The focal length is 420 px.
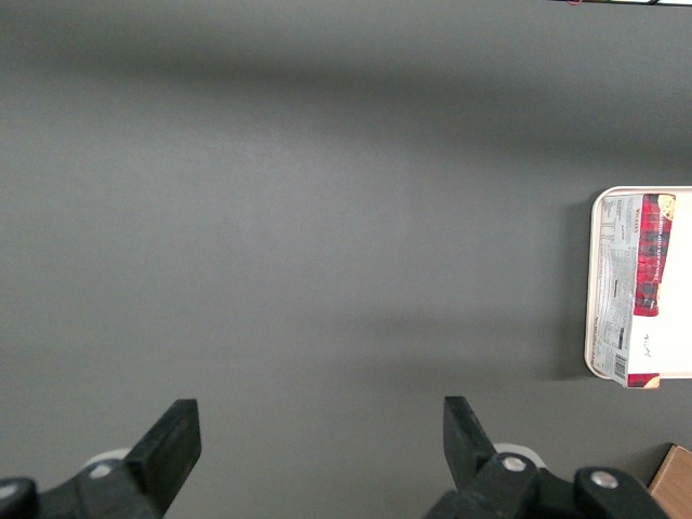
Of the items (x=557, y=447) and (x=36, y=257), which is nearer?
(x=36, y=257)

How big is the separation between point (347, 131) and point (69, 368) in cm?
50.3

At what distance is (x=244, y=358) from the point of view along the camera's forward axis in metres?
0.584

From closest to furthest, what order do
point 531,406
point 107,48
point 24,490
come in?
point 24,490 < point 107,48 < point 531,406

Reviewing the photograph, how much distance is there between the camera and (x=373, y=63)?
545 mm

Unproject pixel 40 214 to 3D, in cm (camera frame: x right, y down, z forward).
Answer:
(-41.1, -6.7, 55.5)

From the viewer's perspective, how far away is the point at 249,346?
0.582 m

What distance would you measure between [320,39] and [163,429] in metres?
0.543

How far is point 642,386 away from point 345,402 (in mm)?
382

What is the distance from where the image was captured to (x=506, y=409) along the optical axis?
0.602m

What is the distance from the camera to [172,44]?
1.763 feet

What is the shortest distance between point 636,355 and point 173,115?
2.167 ft

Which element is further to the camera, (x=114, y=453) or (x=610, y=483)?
(x=114, y=453)

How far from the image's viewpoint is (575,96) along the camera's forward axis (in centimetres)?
55.4

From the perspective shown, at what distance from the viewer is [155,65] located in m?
0.540

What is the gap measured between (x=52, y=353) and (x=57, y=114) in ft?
1.055

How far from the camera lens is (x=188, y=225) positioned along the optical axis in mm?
562

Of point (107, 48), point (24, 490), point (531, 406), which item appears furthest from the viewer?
point (531, 406)

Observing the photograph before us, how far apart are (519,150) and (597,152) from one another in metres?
0.107

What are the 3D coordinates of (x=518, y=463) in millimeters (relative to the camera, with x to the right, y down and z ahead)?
(40, 46, 98)

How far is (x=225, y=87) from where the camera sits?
1.788 ft

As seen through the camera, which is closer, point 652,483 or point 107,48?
point 107,48

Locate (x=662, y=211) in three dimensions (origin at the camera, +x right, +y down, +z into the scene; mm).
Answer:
(364, -63, 484)
